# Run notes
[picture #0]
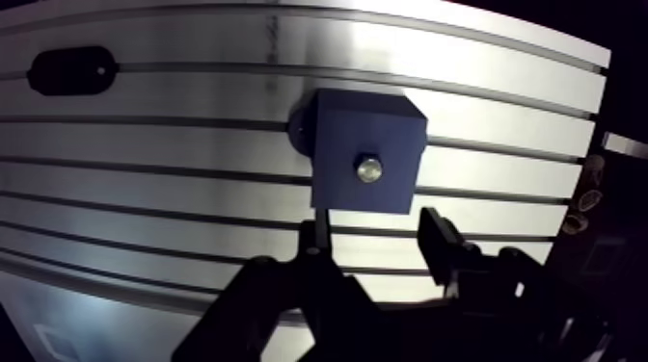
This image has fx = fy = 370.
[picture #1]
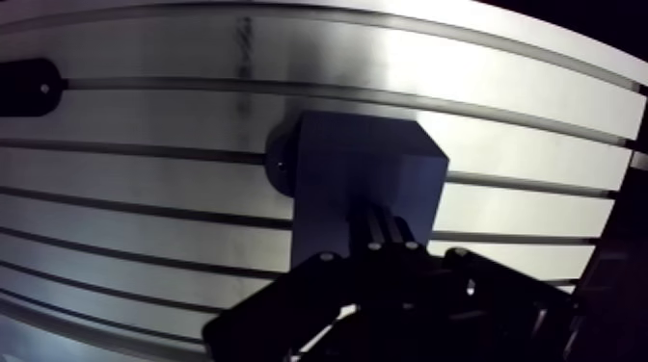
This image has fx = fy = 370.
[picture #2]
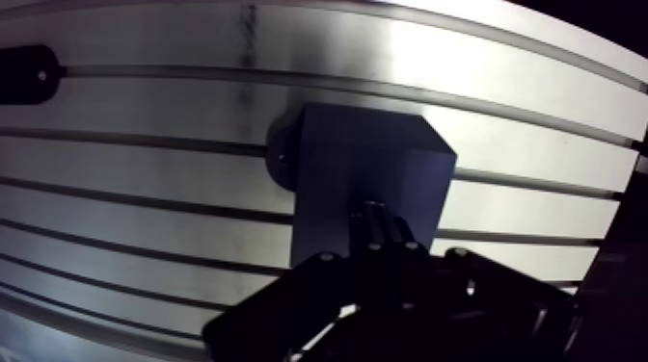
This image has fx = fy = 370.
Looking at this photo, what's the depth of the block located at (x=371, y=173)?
170 millimeters.
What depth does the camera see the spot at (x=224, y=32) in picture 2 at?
208 millimeters.
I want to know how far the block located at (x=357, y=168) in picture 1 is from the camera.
175 millimeters.
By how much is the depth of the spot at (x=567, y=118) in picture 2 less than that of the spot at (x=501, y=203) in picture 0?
122 millimeters.
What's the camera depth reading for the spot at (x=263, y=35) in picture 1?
214 millimeters.
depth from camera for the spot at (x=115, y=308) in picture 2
319 millimeters.
